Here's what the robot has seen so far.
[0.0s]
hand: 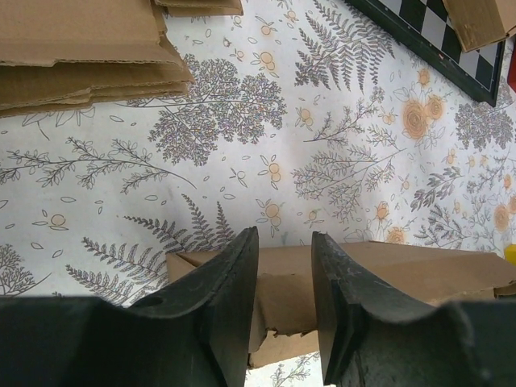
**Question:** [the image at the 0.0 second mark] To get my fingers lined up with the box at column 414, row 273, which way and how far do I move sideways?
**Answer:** 7.8 centimetres to the right

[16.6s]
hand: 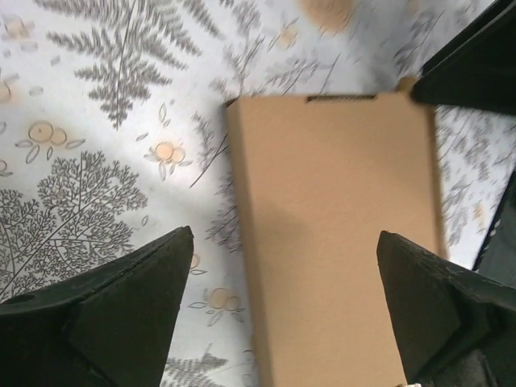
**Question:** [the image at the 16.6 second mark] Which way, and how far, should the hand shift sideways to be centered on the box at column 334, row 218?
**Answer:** 2.9 centimetres to the right

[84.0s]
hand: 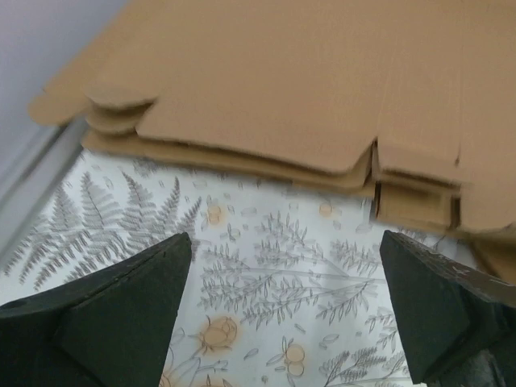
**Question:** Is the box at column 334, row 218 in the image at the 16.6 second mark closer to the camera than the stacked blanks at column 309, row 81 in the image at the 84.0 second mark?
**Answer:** yes

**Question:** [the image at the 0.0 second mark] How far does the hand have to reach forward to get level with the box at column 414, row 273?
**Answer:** about 1.7 centimetres

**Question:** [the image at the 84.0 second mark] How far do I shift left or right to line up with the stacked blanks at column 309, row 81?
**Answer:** 1.9 centimetres to the right

